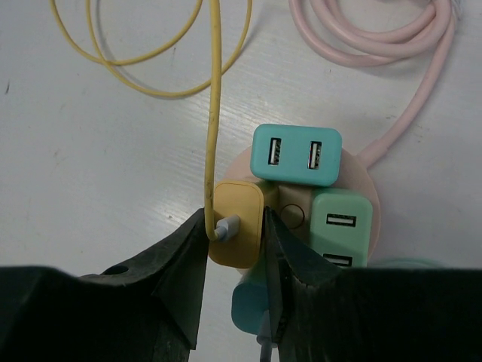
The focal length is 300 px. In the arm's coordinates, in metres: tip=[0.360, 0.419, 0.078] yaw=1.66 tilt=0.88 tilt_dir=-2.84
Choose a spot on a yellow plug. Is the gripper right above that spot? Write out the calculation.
Yellow plug: at (245, 197)
Going straight down, the gripper lands at: (236, 216)
Error right in the picture ≈ 0.009 m
Error up in the picture ≈ 0.010 m
Picture right, in the arm's axes = (cos(yaw), sin(yaw)) = (cos(1.66), sin(1.66)) = (-0.089, 0.996)
Picture up, in the arm's axes = (-sin(yaw), cos(yaw)) = (-0.996, -0.089)
Move = error right × picture right + error up × picture up = 0.009 × (-0.089, 0.996) + 0.010 × (-0.996, -0.089) = (-0.011, 0.008) m
Goal = tip + move = (0.360, 0.419) + (-0.011, 0.008) = (0.349, 0.427) m
Distance to move = √((-0.011)² + 0.008²) = 0.014 m
Lined up (within 0.02 m)? 0.014 < 0.02, so yes
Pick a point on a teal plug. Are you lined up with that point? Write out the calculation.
Teal plug: at (340, 224)
Going straight down, the gripper lands at: (236, 216)
Error right in the picture ≈ 0.050 m
Error up in the picture ≈ -0.001 m
Picture right, in the arm's axes = (cos(yaw), sin(yaw)) = (cos(1.66), sin(1.66)) = (-0.089, 0.996)
Picture up, in the arm's axes = (-sin(yaw), cos(yaw)) = (-0.996, -0.089)
Move = error right × picture right + error up × picture up = 0.050 × (-0.089, 0.996) + (-0.001) × (-0.996, -0.089) = (-0.003, 0.050) m
Goal = tip + move = (0.360, 0.419) + (-0.003, 0.050) = (0.357, 0.469) m
Distance to move = √((-0.003)² + 0.050²) = 0.050 m
Lined up (within 0.02 m)? 0.050 ≥ 0.02, so no
